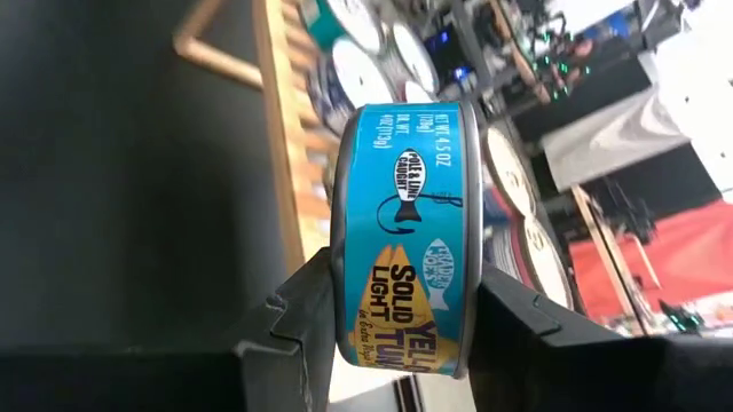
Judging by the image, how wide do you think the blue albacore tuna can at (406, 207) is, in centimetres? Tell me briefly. Edge to edge, the blue albacore tuna can at (406, 207) spans 3.4 cm.
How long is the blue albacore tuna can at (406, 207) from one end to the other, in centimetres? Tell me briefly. The longest side of the blue albacore tuna can at (406, 207) is approximately 6.9 cm.
